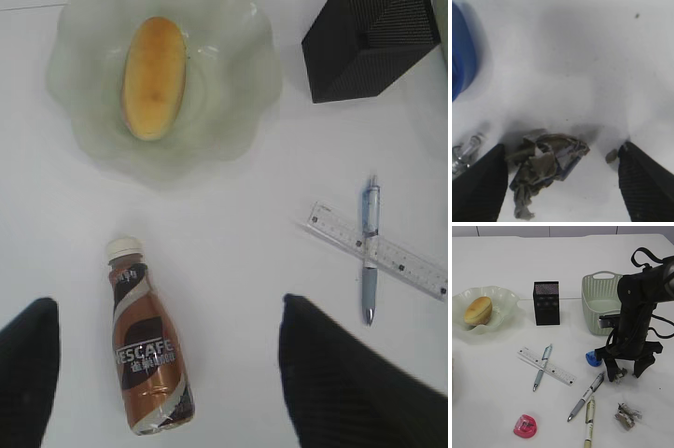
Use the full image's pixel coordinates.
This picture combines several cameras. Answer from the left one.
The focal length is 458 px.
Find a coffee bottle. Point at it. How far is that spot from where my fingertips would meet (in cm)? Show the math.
Where the fingertips would meet: at (169, 329), depth ≈ 12.0 cm
Coffee bottle: at (148, 351), depth ≈ 38.0 cm
Forward = object depth - fingertip depth = 38.0 - 12.0 = 26.0 cm
Right of the fingertips ≈ -1.2 cm
Down from the fingertips ≈ 8.6 cm
Distance = √(forward² + right² + down²) = √(26.0² + (-1.2)² + 8.6²) = 27.4 cm
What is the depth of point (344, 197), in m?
0.472
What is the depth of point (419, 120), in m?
0.491
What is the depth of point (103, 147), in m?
0.433
